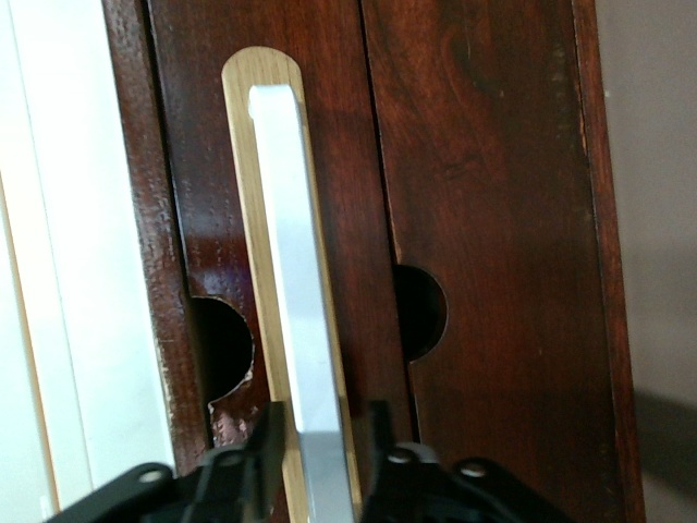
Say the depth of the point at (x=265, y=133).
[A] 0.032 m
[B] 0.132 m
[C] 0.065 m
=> B
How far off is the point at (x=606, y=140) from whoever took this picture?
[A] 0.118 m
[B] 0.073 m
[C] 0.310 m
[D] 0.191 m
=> D
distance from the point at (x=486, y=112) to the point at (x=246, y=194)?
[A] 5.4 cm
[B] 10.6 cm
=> B
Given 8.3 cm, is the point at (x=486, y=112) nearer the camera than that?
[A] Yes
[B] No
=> B
